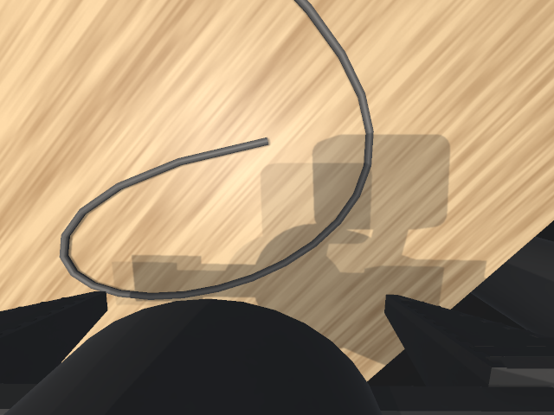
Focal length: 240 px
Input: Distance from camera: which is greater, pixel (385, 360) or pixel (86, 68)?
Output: pixel (385, 360)
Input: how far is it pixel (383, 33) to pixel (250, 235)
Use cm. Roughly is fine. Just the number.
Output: 12
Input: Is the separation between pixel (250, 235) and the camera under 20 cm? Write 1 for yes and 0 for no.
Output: 1
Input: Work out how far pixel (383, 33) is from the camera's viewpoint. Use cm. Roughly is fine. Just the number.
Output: 11
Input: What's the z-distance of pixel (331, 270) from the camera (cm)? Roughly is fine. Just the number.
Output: 13
